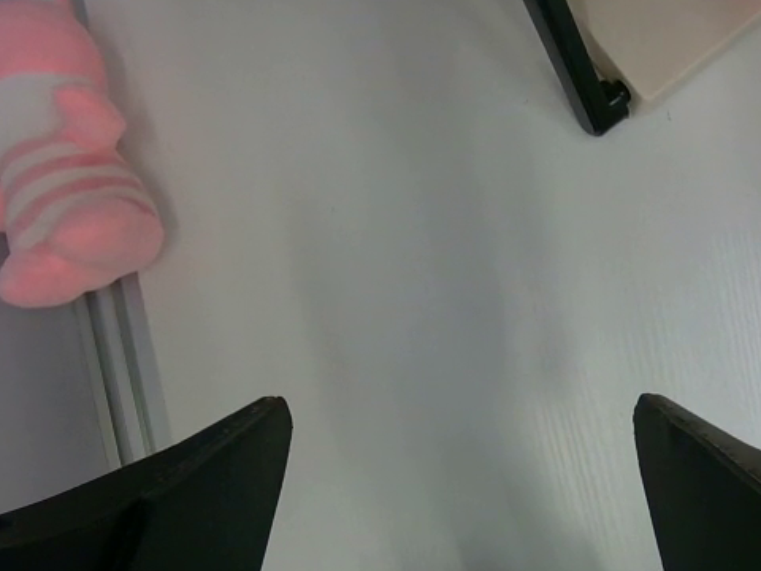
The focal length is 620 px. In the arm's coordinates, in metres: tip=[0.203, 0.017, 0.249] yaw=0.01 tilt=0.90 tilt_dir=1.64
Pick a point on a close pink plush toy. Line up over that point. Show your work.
Close pink plush toy: at (29, 118)
Where the gripper would land: (492, 374)
Error right in the image ≈ -0.251 m
Error up in the image ≈ 0.144 m
Image right, in the arm's axes = (cos(yaw), sin(yaw)) = (cos(0.01), sin(0.01)) = (1.000, 0.010)
Image up, in the arm's axes = (-sin(yaw), cos(yaw)) = (-0.010, 1.000)
Move = error right · image right + error up · image up = -0.251 · (1.000, 0.010) + 0.144 · (-0.010, 1.000) = (-0.252, 0.141) m
Goal = tip + move = (0.203, 0.017) + (-0.252, 0.141) = (-0.049, 0.158) m
Distance to move = √((-0.252)² + 0.141²) = 0.289 m
Already lined up (within 0.02 m)? 0.289 ≥ 0.02, so no
